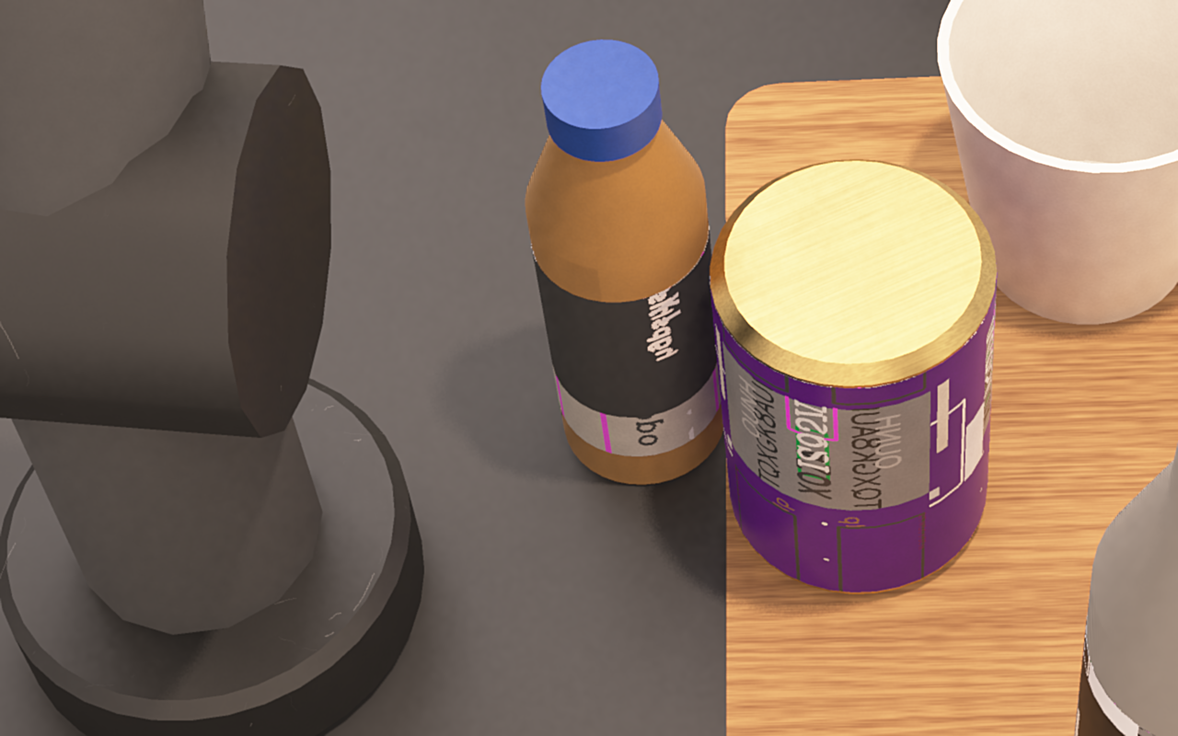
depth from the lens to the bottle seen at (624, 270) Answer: 73cm
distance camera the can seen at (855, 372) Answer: 69cm
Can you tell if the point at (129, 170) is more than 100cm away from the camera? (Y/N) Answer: N
